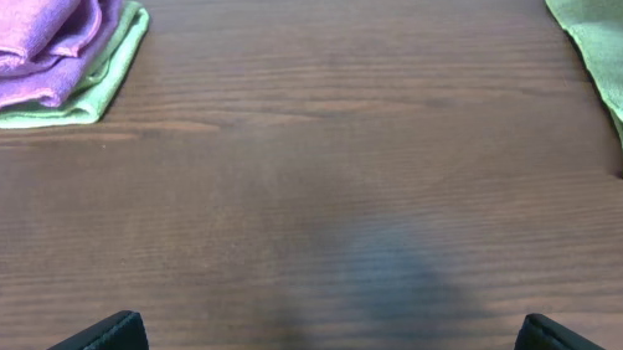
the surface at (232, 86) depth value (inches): 13
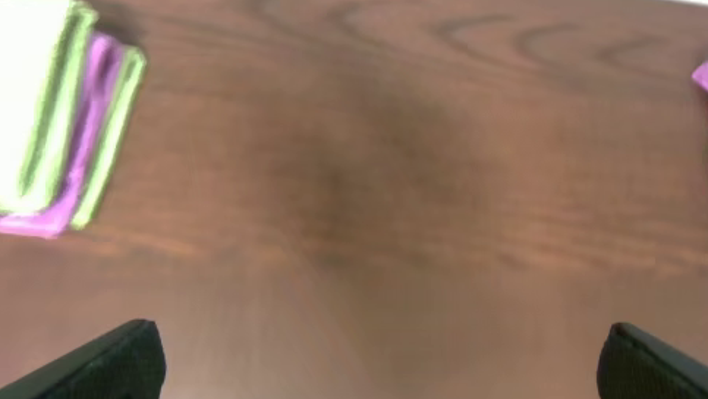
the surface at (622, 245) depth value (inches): 17
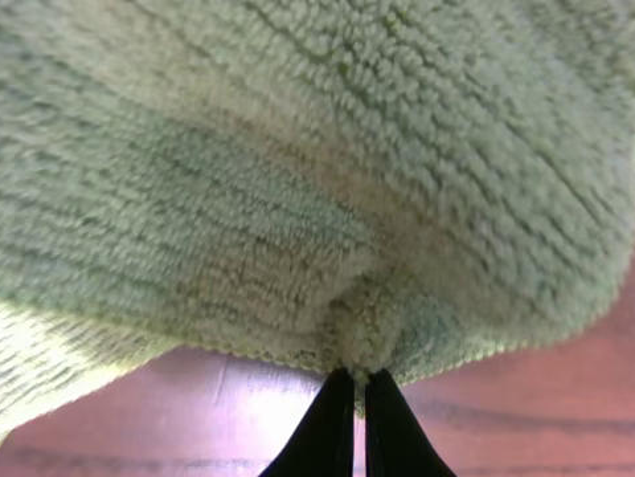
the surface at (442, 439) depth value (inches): 4
